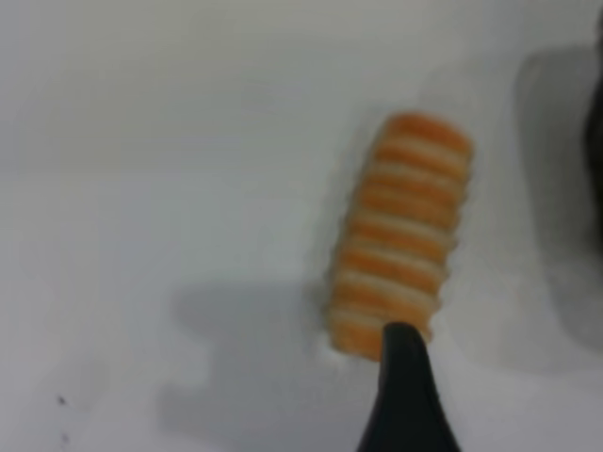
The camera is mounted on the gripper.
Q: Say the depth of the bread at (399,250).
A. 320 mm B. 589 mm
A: A.
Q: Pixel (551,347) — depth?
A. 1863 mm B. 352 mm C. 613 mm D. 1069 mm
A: B.
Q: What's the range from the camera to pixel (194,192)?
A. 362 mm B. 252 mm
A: A.
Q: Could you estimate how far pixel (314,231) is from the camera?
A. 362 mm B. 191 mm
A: A.
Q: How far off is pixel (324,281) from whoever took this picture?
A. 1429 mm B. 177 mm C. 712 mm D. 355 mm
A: D.
